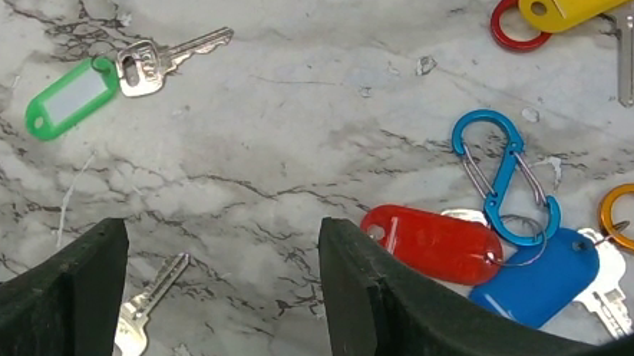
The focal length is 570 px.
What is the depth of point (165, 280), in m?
0.222
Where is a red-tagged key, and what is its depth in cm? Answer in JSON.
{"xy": [453, 250], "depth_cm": 19.2}
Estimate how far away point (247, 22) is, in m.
0.239
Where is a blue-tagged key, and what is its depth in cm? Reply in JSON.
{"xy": [527, 292], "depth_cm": 18.6}
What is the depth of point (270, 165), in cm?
22.2
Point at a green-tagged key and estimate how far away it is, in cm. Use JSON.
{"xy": [88, 88], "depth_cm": 24.7}
